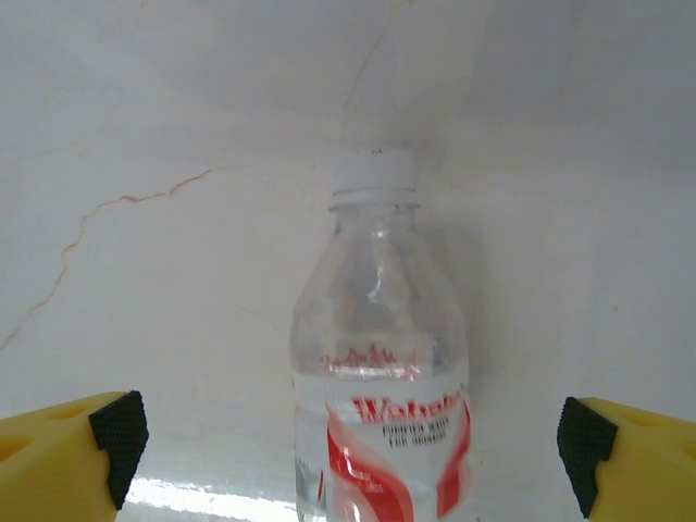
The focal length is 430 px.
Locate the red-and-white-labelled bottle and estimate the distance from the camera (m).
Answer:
(381, 381), 0.128 m

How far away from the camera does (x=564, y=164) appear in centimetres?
17.7

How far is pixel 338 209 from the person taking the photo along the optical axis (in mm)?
152

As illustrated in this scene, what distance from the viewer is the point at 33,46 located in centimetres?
21.1

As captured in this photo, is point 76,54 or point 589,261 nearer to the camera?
point 589,261

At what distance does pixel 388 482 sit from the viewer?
0.13 m

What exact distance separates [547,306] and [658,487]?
0.397 feet

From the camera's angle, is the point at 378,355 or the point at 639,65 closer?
the point at 378,355

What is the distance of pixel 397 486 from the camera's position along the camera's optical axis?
0.418 ft

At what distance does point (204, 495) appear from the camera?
0.680 ft

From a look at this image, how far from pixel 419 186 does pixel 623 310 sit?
0.10 meters

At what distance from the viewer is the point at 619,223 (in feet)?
0.57

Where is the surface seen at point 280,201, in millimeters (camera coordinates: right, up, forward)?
(-30, 27, 196)

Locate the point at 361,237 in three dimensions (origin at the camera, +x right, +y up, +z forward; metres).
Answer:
(0.005, 0.008, 0.147)

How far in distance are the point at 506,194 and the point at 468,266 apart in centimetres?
3.5

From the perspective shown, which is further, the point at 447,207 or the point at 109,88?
the point at 109,88

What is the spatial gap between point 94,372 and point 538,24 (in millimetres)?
261

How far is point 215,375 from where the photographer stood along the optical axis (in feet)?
0.67
